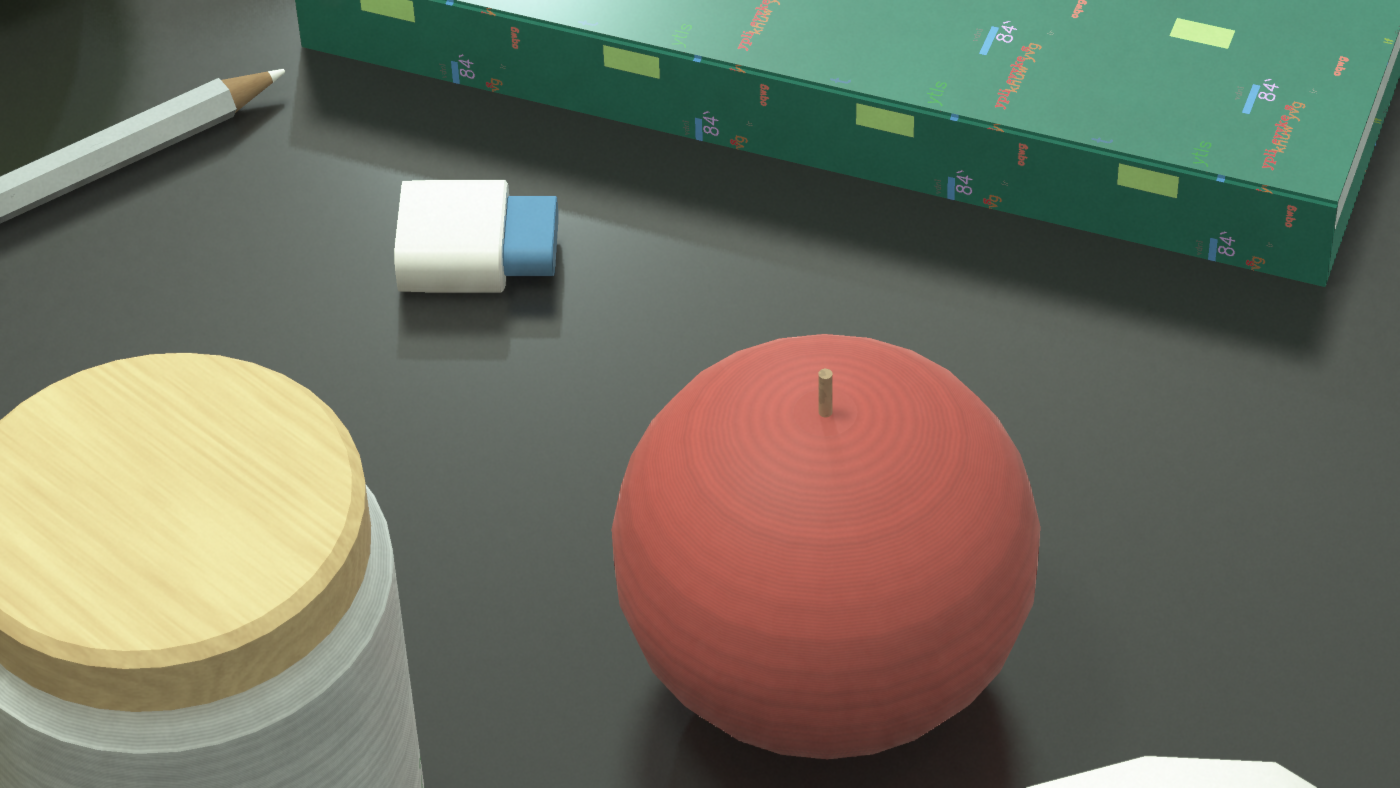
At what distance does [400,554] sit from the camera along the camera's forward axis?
74.7cm

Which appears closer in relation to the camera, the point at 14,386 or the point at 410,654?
the point at 410,654

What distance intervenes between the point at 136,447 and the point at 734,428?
11.5 cm

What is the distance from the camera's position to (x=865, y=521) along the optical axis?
660mm

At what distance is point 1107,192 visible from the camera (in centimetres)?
79.4

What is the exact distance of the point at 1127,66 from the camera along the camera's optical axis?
2.637ft

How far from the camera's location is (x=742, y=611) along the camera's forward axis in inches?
26.11

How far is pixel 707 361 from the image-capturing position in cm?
78.1

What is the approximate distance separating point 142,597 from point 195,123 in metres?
0.254

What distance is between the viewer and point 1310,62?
2.635 feet

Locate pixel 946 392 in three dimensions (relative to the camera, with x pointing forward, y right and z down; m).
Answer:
(0.682, 0.045, 0.000)

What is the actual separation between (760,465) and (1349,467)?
0.498 feet

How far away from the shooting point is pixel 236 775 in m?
0.604

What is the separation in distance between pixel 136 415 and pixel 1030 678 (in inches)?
7.69

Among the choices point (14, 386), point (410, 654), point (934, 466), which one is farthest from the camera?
point (14, 386)

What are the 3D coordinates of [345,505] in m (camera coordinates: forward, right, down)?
(0.604, -0.058, 0.018)

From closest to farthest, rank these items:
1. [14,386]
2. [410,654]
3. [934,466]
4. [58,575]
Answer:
[58,575]
[934,466]
[410,654]
[14,386]

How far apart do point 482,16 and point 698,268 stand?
0.255 ft

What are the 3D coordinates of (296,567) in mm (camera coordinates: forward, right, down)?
(595, -65, 28)

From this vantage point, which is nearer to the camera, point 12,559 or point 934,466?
point 12,559

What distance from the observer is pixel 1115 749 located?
710mm

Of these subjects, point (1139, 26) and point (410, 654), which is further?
point (1139, 26)

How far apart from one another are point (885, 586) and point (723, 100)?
0.186 m
